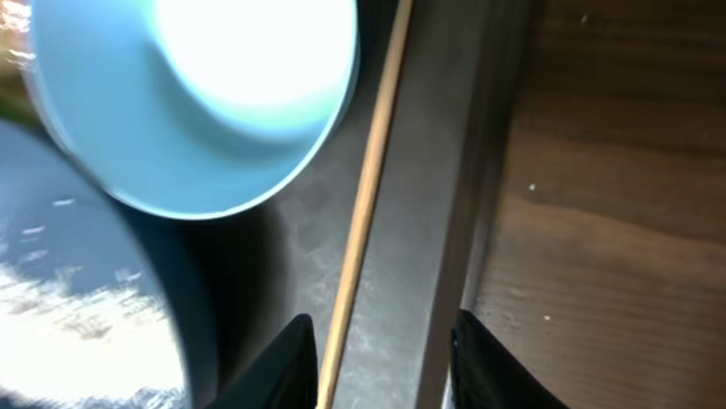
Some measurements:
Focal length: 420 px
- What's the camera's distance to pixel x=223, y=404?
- 0.063 m
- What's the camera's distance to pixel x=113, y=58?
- 0.165 m
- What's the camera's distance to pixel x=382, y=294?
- 0.179 m
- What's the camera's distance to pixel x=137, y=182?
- 0.149 m
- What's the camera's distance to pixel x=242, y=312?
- 0.199 m
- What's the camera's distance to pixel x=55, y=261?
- 0.222 m
